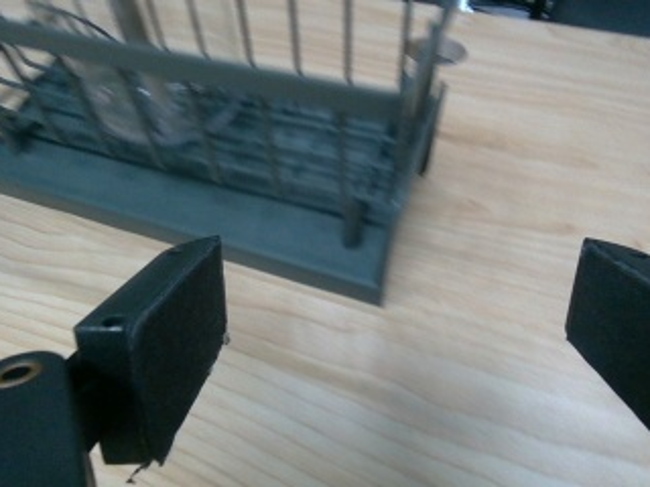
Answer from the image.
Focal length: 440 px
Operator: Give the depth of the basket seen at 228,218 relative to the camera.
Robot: 21.1 cm
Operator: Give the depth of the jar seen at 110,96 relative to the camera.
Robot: 18.3 cm
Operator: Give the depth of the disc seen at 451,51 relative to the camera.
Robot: 34.4 cm
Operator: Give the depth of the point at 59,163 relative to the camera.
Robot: 24.0 cm
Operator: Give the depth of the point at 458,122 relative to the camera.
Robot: 28.1 cm
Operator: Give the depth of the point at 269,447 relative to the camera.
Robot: 16.0 cm
